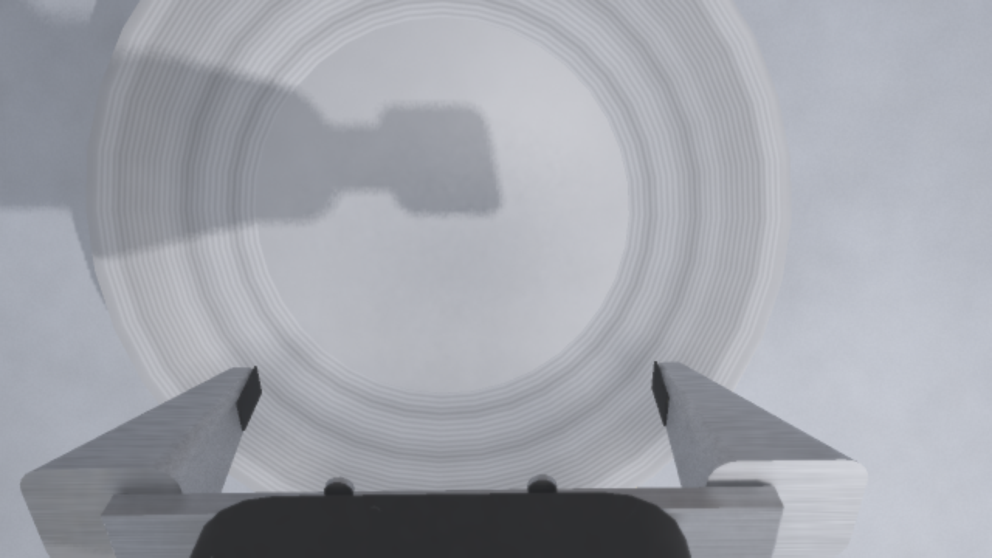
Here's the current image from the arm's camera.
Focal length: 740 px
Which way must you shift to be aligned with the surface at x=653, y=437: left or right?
right
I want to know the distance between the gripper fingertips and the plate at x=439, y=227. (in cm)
7.7
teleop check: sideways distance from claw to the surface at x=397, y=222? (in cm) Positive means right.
-2.2
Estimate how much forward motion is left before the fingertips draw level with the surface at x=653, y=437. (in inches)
1.5
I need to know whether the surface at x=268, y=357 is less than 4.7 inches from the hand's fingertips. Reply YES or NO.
YES.
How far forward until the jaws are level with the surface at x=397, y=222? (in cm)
7.7
